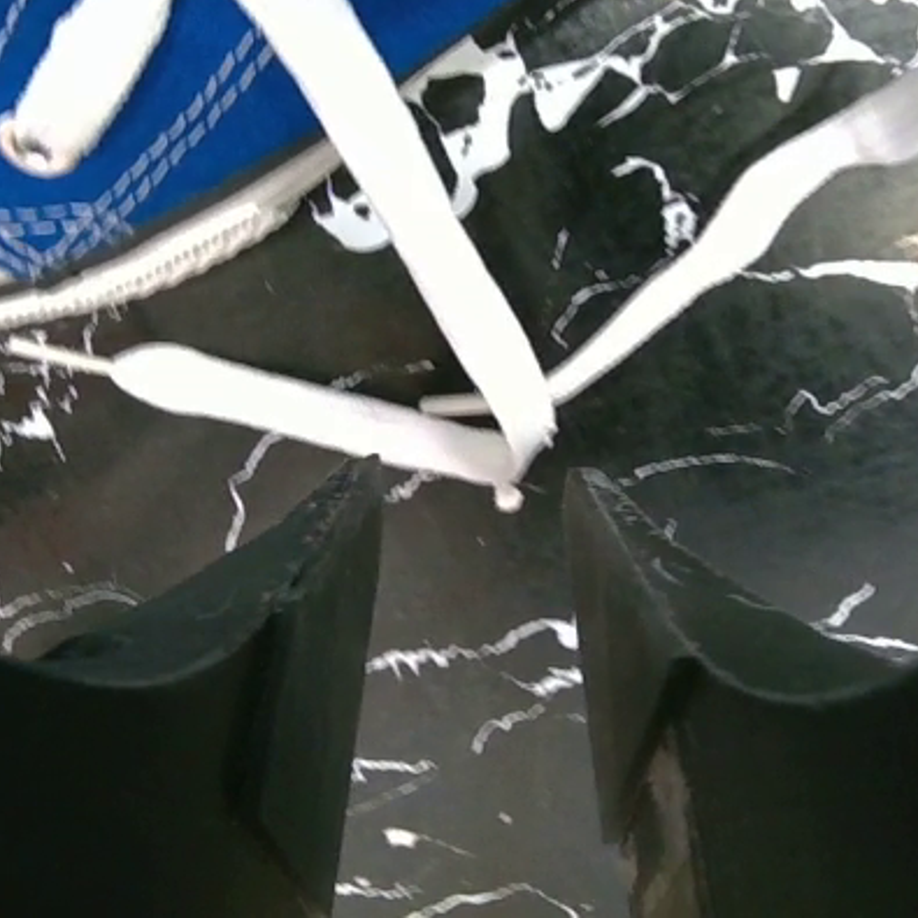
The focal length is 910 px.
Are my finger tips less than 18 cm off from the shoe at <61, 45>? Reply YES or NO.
YES
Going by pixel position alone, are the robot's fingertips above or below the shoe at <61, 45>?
below
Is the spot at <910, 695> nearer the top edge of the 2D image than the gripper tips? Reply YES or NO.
NO
